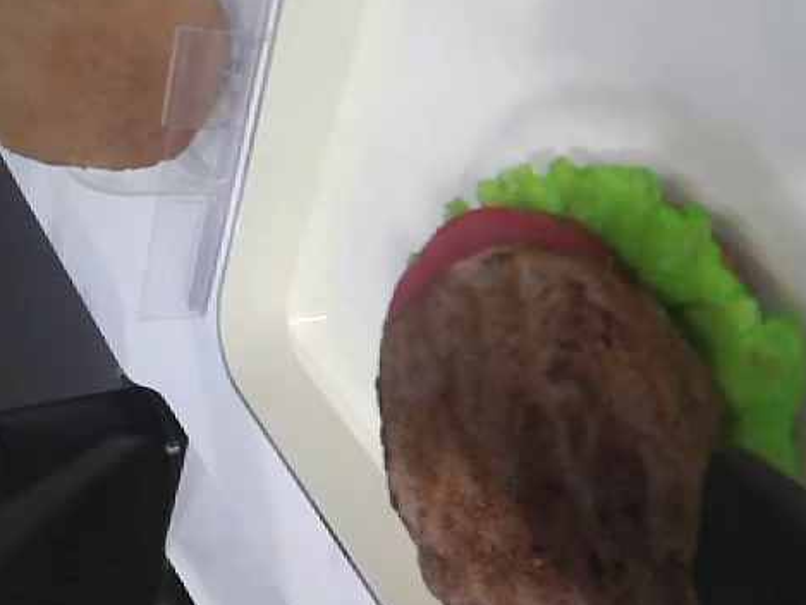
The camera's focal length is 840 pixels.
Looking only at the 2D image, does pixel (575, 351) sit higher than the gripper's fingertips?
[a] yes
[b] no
a
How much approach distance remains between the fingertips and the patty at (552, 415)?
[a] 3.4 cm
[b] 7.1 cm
a
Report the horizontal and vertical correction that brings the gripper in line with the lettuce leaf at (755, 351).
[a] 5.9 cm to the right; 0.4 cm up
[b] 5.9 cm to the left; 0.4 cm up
a
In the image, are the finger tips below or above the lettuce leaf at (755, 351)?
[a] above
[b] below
b
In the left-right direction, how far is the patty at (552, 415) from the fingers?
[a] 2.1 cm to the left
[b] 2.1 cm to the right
b
